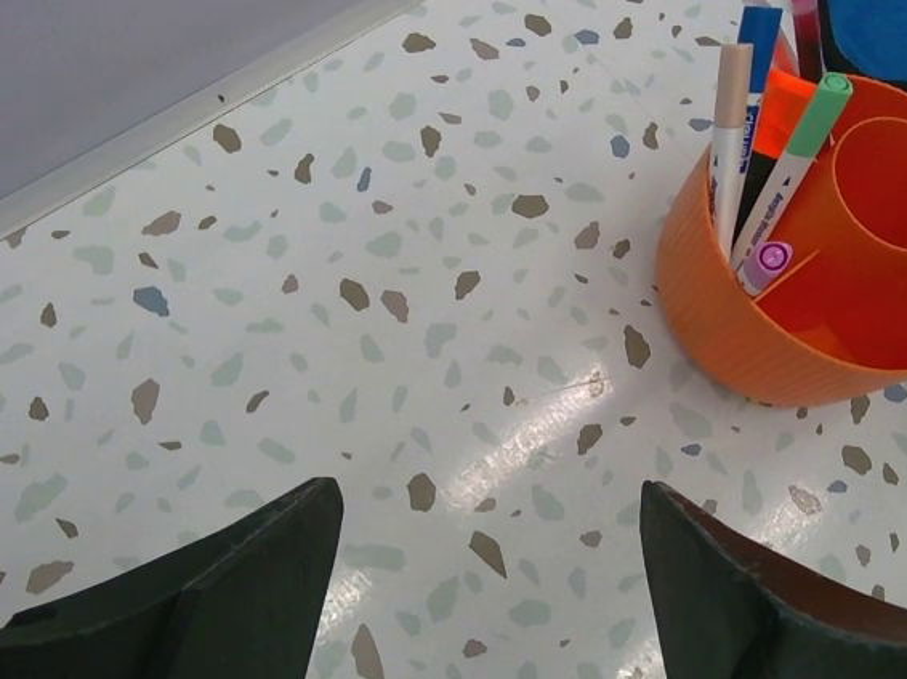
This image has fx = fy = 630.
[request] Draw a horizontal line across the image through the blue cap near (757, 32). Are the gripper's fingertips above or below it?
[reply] below
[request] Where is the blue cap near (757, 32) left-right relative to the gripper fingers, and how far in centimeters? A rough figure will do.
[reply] 9 centimeters to the right
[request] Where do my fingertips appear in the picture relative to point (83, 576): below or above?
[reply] above
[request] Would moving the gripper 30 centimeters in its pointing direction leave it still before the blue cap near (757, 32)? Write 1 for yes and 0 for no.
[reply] 0
